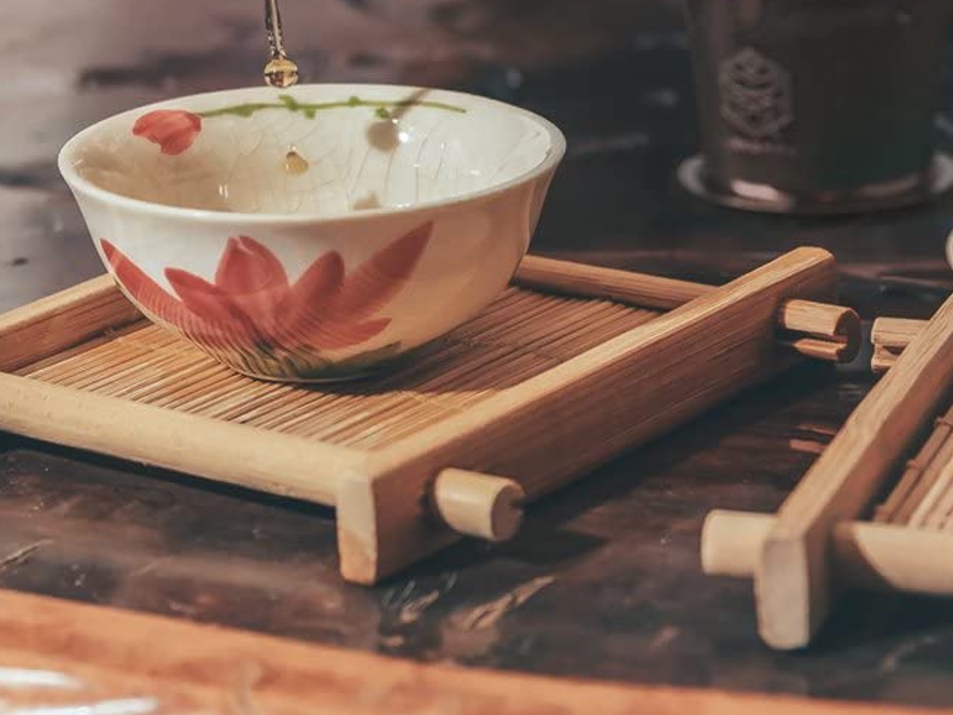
Compute the norm of the vector from the bamboo cup coaster located at (x=371, y=434) to the white ceramic tea cup located at (x=316, y=215). [inches] Answer: 1.2
Check whether the distance from the camera to the white ceramic tea cup located at (x=316, y=215) is below 38 in. Return a boolean. Answer: True
How far does the camera sit from the bamboo cup coaster located at (x=371, y=434)? [inches] Answer: 16.8
How far is the surface at (x=152, y=168) from where the picture was taken? [inches] Answer: 18.1
For the log: distance between the surface at (x=202, y=300) and the surface at (x=642, y=525)? [inches] Answer: 2.5
What's the length of the vector from the surface at (x=804, y=114) to the surface at (x=152, y=168)? [inches] Answer: 4.9
How far away from the viewer does the surface at (x=804, y=114) sit? [inches] Answer: 21.1
camera to the surface at (x=642, y=525) distance pls
[inches] Answer: 16.4
